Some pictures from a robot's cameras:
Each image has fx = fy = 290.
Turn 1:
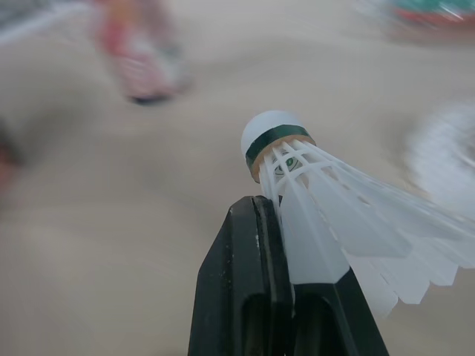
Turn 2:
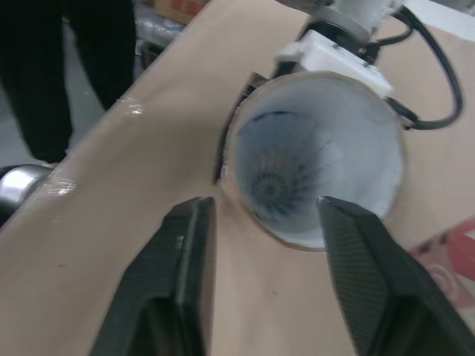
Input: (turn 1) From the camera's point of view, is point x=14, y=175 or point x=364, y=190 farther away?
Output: Point x=14, y=175.
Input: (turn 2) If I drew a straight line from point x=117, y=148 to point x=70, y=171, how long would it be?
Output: Approx. 39 millimeters.
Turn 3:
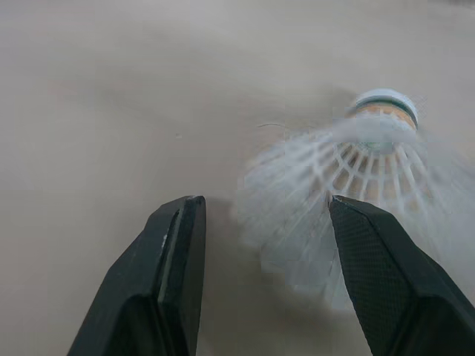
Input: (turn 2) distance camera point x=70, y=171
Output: Approx. 221 millimeters.
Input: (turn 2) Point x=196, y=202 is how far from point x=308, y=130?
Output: Approx. 115 millimeters.
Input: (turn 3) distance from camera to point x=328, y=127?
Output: Approx. 116 millimeters.
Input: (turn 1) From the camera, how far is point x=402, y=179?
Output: Approx. 165 millimeters.
